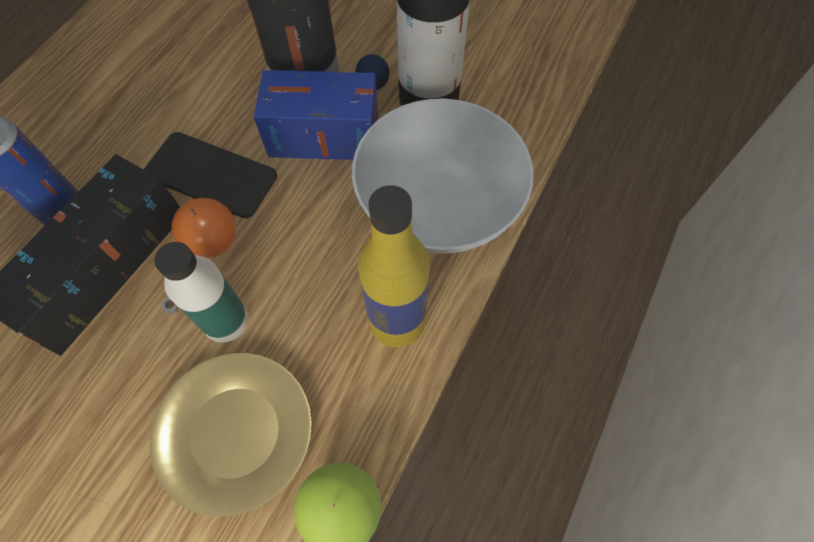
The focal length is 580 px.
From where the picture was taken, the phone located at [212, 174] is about 67.7 cm away.
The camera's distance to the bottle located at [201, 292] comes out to 50.0 cm.
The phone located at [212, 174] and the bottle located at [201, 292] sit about 22.6 cm from each other.
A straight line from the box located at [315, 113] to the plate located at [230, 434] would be 34.5 cm long.
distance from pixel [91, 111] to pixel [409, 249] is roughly 52.5 cm
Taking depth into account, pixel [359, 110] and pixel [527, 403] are 81.7 cm apart.
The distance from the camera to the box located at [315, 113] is 63.0 cm.
